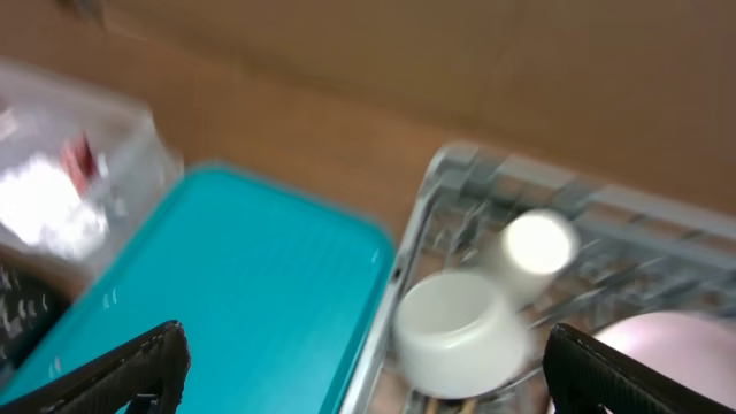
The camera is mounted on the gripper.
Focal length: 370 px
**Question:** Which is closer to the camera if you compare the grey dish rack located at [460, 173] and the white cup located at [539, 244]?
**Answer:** white cup

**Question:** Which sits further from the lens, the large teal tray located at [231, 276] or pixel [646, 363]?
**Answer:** large teal tray located at [231, 276]

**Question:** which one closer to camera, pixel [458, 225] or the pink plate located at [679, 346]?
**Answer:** pink plate located at [679, 346]

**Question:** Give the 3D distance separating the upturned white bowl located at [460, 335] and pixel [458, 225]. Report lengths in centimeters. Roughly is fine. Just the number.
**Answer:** 19

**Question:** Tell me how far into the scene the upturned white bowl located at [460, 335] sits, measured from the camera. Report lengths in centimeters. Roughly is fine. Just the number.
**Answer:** 28

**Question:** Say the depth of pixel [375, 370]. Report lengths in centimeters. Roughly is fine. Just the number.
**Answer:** 31

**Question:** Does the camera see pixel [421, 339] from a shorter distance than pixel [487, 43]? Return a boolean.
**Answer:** true

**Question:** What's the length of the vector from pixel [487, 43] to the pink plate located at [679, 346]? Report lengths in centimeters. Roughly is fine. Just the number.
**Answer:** 34

